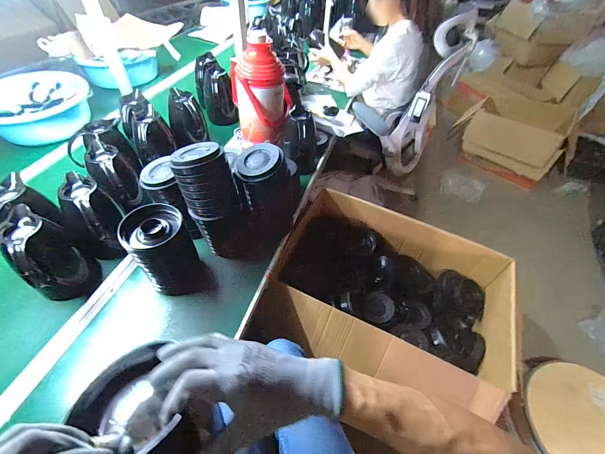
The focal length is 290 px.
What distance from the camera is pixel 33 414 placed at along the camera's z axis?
21.68 inches

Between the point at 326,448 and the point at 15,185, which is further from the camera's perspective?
the point at 15,185

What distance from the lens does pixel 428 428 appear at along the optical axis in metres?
0.281

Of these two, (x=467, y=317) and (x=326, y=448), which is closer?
(x=326, y=448)

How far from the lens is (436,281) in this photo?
40.11 inches

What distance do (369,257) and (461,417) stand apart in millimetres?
759

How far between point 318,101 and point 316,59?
0.346 metres

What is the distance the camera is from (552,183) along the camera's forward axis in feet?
6.409

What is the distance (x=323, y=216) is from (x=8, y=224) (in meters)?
0.828

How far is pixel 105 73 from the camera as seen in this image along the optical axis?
4.517 feet

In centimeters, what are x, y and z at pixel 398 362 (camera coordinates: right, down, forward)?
(23.7, 33.2, 70.3)

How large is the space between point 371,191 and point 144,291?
111.0 cm

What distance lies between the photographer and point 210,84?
113.1 cm

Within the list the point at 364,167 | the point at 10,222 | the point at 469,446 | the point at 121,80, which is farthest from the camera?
the point at 364,167

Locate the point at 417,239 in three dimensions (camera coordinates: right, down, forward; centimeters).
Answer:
(41.7, 4.7, 104.0)

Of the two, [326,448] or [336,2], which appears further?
[336,2]

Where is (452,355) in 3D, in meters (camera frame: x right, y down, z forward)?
(0.491, 0.419, 0.938)

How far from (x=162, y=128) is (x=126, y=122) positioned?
0.366ft

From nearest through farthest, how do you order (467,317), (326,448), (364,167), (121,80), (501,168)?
(326,448) < (467,317) < (121,80) < (364,167) < (501,168)

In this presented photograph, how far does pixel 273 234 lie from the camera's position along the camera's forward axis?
2.783ft

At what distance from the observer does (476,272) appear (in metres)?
0.964

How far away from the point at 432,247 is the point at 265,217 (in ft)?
2.026

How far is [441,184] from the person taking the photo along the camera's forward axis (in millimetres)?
2124
